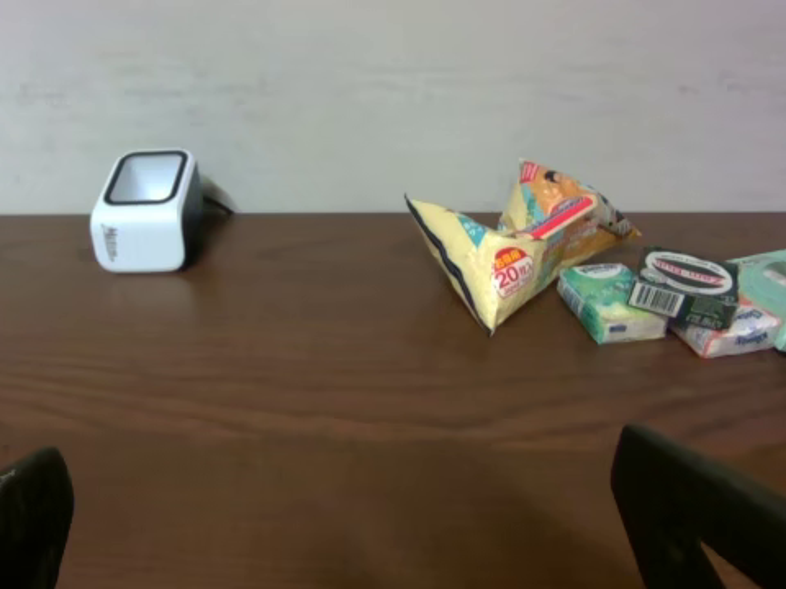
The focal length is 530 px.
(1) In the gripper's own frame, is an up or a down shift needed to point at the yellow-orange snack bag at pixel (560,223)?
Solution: Down
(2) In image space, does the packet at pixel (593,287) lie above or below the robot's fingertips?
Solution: Above
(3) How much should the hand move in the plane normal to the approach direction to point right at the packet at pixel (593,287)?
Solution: 203 mm right / 95 mm down
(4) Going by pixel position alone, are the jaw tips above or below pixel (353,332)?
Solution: Below
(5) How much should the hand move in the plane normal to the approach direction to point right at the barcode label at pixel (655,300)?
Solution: 229 mm right / 89 mm down
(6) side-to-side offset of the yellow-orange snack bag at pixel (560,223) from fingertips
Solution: 186 mm right
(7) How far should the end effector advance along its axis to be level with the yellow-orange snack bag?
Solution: About 346 mm
